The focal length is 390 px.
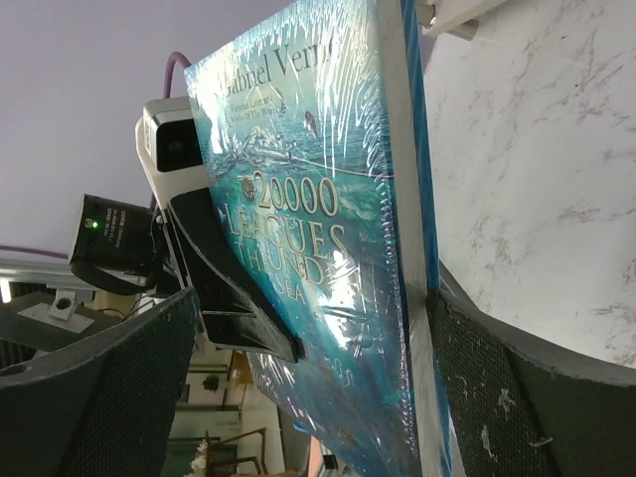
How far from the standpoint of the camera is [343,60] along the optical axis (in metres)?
0.119

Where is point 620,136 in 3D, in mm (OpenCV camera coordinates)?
(253, -85, 319)

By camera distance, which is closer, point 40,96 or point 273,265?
point 273,265

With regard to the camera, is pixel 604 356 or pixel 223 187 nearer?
pixel 223 187

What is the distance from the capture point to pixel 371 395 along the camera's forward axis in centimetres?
16.2

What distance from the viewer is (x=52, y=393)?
0.066 m

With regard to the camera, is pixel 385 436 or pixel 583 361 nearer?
pixel 583 361

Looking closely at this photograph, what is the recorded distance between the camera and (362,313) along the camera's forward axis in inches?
5.90

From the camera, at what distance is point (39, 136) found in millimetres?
655

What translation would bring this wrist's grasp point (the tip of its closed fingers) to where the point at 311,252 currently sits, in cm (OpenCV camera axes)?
(0.0, -1.5, 1.7)

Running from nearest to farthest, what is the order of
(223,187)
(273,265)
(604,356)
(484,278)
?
(273,265) < (223,187) < (604,356) < (484,278)

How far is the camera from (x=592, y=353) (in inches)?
12.67

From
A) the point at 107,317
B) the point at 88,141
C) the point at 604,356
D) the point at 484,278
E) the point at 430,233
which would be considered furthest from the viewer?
the point at 107,317

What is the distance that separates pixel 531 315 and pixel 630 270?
0.340 feet

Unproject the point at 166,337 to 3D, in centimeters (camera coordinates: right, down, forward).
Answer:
(-4.4, 2.9, 11.4)

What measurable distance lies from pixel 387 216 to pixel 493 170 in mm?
393

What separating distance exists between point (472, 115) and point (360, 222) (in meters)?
0.449

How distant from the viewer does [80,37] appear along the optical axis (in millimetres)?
593

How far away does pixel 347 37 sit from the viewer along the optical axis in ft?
0.376

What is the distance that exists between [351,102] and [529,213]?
0.351m

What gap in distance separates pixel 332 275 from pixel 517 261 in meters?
0.327

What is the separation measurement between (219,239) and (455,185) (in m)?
0.391

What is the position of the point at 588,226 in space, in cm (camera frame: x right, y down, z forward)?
(23.9, -1.2, 33.7)

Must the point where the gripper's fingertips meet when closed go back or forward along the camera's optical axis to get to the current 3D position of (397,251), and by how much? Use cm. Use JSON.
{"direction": "back", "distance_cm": 2.2}

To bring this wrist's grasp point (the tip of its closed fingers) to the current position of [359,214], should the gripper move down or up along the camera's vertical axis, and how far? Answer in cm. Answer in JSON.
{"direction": "up", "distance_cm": 2.9}

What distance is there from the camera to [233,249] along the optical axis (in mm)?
235

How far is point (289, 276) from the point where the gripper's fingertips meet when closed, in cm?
4.1
